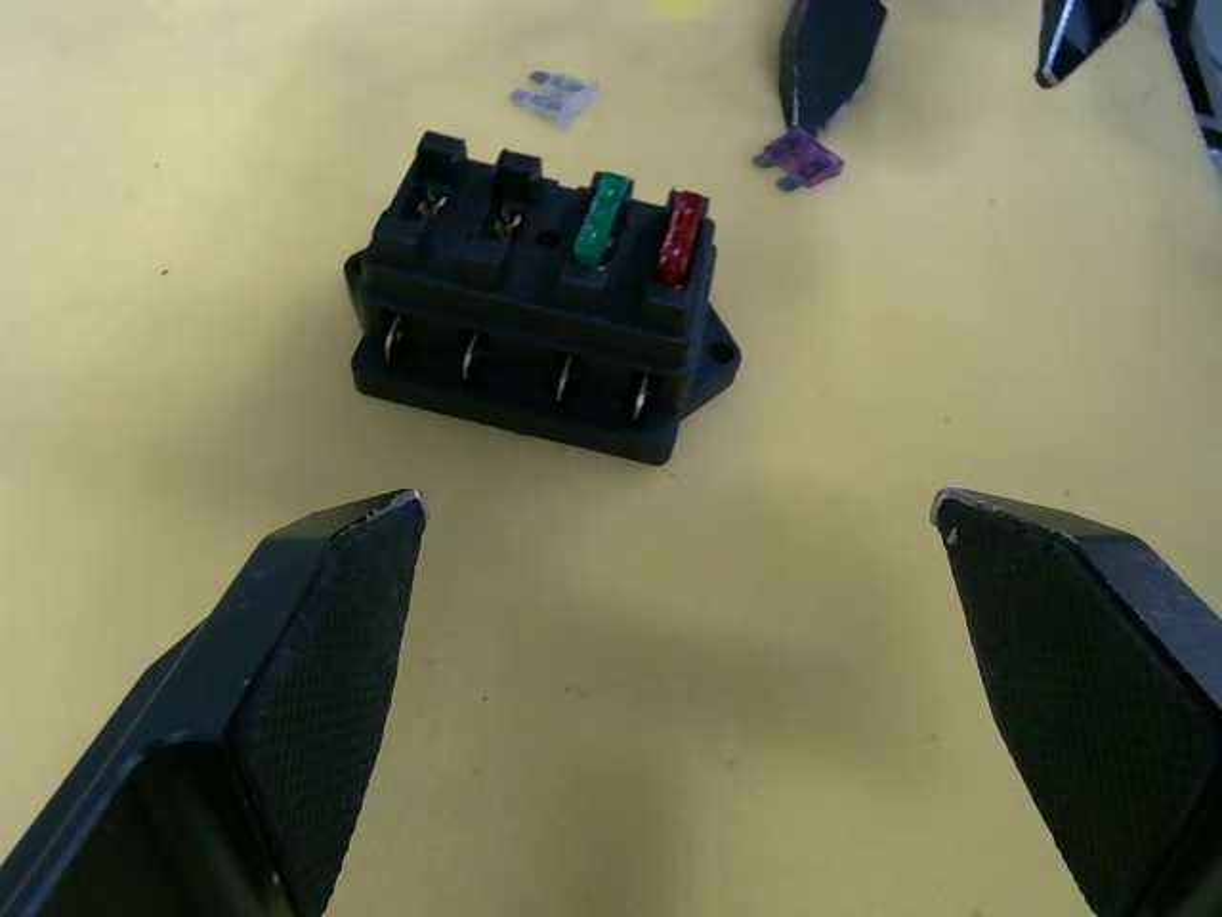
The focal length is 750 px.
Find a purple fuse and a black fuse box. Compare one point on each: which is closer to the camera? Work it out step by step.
Purple fuse: at (808, 163), depth ≈ 19.3 cm
Black fuse box: at (489, 325), depth ≈ 13.4 cm
Comparison: 13.4 < 19.3
Closer to the camera: black fuse box
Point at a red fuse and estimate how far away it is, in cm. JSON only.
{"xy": [690, 209], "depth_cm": 12.9}
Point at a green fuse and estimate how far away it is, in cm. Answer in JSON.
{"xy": [592, 243], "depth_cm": 12.7}
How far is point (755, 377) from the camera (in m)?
0.161
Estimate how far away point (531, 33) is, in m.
0.213
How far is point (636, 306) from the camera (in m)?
0.128
